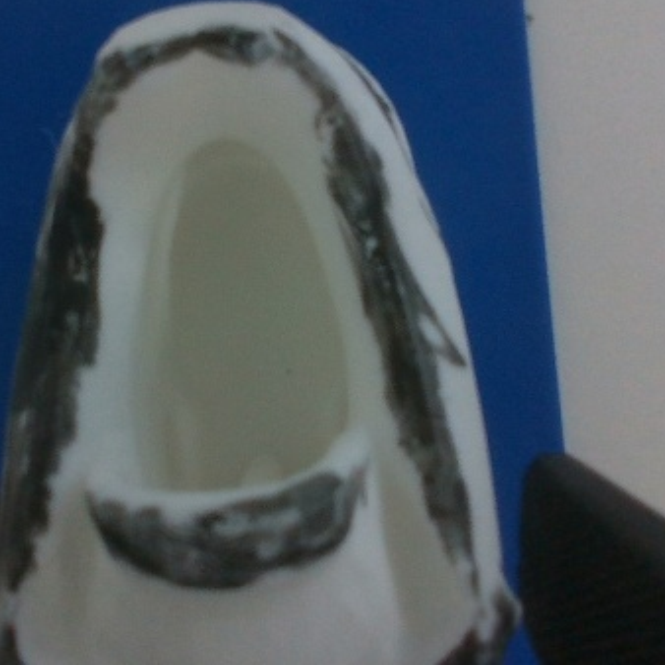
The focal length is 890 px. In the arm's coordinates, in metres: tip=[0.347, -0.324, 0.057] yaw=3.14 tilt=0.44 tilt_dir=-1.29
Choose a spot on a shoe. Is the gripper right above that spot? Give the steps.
Shoe: at (237, 331)
Spot straight below the gripper: (265, 543)
Offset right in the image ≈ -0.002 m
Offset up in the image ≈ 0.029 m
Image right, in the arm's axes = (cos(yaw), sin(yaw)) = (cos(3.14), sin(3.14)) = (-1.000, 0.002)
Image up, in the arm's axes = (-sin(yaw), cos(yaw)) = (-0.002, -1.000)
Move = offset right * image right + offset up * image up = -0.002 * (-1.000, 0.002) + 0.029 * (-0.002, -1.000) = (0.002, -0.029) m
Target = tip + move = (0.347, -0.324) + (0.002, -0.029) = (0.349, -0.353) m
Length of the move = sqrt(0.002^2 + (-0.029)^2) = 0.029 m
Lined up (within 0.02 m)? 0.029 >= 0.02, so no
